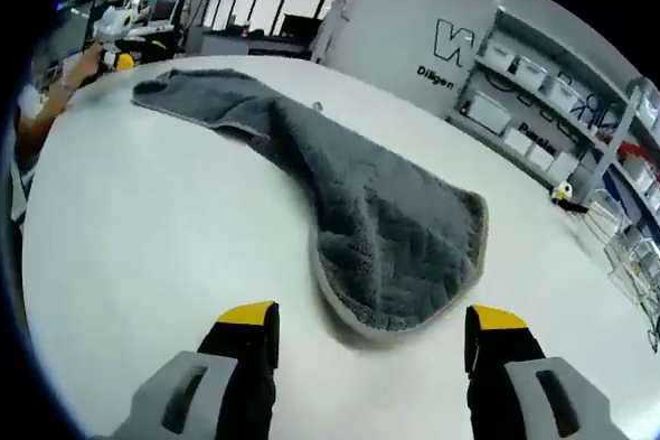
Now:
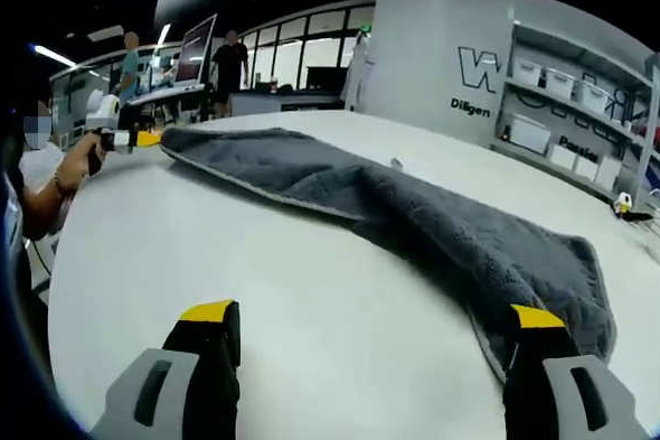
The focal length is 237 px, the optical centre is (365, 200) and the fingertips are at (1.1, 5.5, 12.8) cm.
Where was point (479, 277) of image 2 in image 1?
[323, 188]
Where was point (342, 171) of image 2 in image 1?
[262, 101]
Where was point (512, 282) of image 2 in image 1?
[350, 196]
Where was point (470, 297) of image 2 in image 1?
[319, 204]
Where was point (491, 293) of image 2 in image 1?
[328, 203]
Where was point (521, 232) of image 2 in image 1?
[410, 175]
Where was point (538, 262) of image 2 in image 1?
[411, 199]
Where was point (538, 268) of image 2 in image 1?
[407, 202]
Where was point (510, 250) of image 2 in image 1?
[385, 183]
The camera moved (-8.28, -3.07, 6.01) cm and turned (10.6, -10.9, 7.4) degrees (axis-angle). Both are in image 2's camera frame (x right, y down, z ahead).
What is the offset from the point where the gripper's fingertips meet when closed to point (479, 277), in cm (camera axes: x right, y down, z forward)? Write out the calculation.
In image 1: (323, 188)
Lens distortion: too large to triangulate
Depth by eye ≈ 15.2 cm
Right of the camera ≈ 8.3 cm
Down from the camera ≈ 5.6 cm
Offset = (right, down, depth) - fingertips = (8.3, 5.6, 15.2) - (1.1, 5.5, 12.8) = (7.2, 0.1, 2.4) cm
If I closed now, would that point be between the fingertips? no
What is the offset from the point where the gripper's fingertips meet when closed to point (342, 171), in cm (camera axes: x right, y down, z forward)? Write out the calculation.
In image 1: (262, 101)
Lens distortion: too large to triangulate
Depth by eye ≈ 24.6 cm
Right of the camera = (x - centre x) * depth / focal length = (342 - 365) * 24.6 / 237 = -2.4 cm
Down from the camera = (y - centre y) * depth / focal length = (171 - 200) * 24.6 / 237 = -3.0 cm
Offset = (right, down, depth) - fingertips = (-2.4, -3.0, 24.6) - (1.1, 5.5, 12.8) = (-3.5, -8.5, 11.8) cm
If I closed now, would that point be between the fingertips? no
